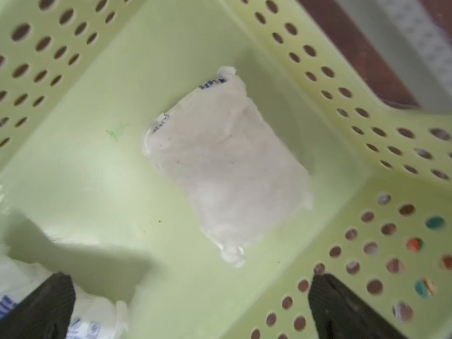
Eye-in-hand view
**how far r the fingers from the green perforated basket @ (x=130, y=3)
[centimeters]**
13.6

